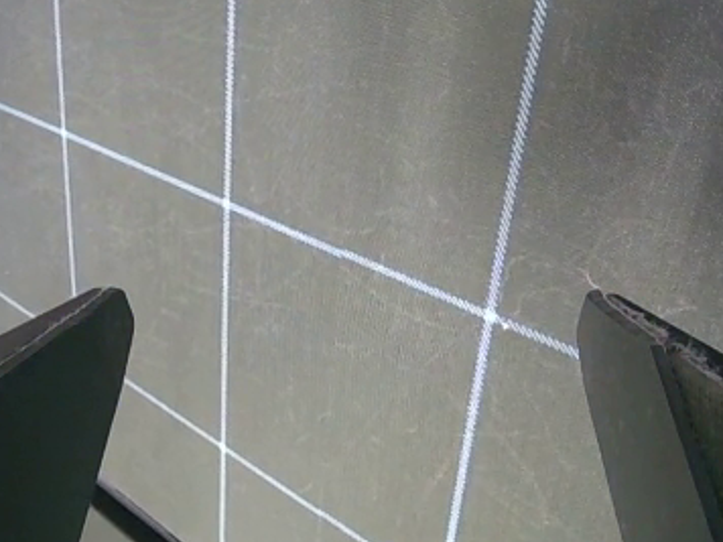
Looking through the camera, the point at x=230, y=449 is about 0.33 m away.
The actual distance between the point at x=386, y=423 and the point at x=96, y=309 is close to 0.15 m.
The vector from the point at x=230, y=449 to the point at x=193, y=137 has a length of 0.13 m.
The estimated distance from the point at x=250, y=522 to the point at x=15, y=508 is 0.24 m.
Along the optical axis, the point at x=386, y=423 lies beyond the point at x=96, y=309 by 0.14 m.
